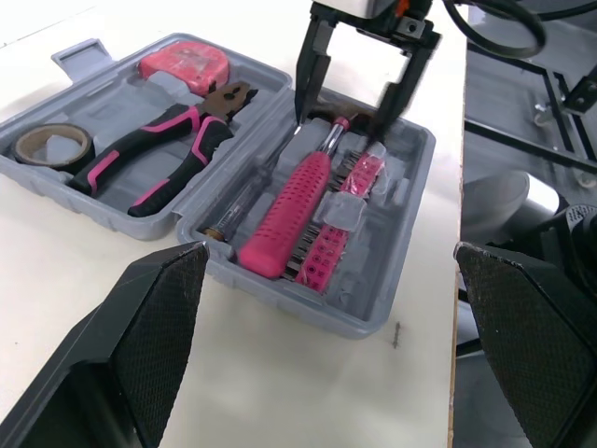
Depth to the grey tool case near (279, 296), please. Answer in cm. about 17.9 cm
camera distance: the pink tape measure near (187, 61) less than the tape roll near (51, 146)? no
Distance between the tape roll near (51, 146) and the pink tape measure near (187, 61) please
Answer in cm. about 12.7 cm
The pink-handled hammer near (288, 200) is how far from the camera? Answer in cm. about 22.4 cm
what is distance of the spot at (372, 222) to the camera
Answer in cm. about 23.4 cm
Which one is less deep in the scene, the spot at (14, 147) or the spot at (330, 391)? the spot at (330, 391)
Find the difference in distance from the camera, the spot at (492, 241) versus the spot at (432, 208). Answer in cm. about 13.0 cm
